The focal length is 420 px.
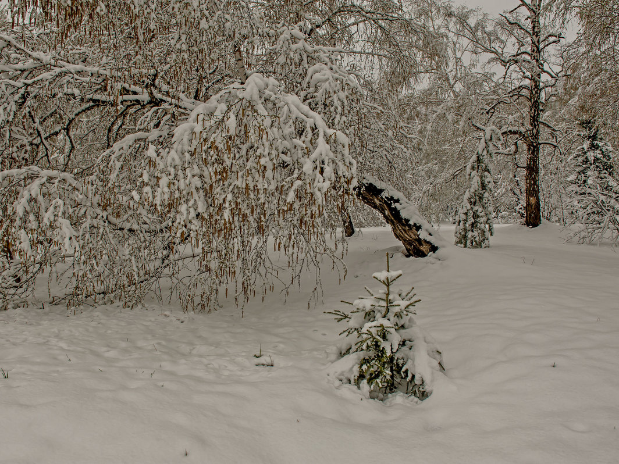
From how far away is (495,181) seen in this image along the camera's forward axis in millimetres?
17319

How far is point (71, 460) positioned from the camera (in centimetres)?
226

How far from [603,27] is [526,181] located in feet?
21.6

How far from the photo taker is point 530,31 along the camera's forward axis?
1237 centimetres

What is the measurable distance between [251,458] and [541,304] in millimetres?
3997

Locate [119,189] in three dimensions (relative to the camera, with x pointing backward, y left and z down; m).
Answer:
(-5.11, 2.36, -0.52)

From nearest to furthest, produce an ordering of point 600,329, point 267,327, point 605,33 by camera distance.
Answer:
point 600,329, point 267,327, point 605,33

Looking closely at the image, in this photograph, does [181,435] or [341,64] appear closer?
[181,435]

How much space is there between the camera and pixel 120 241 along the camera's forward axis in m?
5.53

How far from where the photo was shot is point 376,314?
3678 mm

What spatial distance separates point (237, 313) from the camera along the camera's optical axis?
639cm

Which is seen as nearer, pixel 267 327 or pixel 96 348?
pixel 96 348

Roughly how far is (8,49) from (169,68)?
2779 millimetres

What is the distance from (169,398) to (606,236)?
1235 centimetres

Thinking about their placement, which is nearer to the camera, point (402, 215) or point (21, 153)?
point (21, 153)

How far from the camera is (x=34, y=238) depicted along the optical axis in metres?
4.87

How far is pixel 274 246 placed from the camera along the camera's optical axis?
5029mm

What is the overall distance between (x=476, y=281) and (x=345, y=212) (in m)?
2.40

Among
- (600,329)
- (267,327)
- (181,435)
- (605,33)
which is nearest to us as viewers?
(181,435)

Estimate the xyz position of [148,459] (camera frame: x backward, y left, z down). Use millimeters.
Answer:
(-2361, 927, 1303)

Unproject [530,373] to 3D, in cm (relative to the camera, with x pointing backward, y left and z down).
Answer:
(-346, -180, 115)

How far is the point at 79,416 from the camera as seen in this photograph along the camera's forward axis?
2.64 m

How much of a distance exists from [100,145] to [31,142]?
1615 mm
